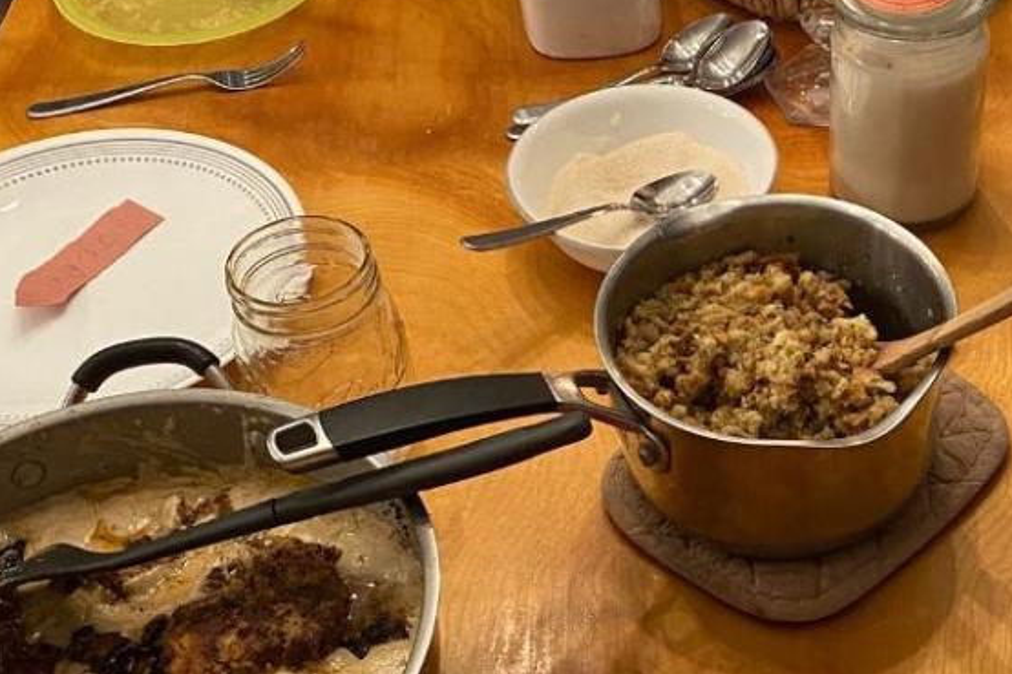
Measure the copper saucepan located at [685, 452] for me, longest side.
Estimated 31.6 centimeters.
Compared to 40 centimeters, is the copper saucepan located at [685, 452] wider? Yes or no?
no
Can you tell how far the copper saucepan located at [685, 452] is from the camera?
Estimated at 108.2 centimeters.
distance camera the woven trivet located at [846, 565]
Somewhere near 113.2 centimeters.
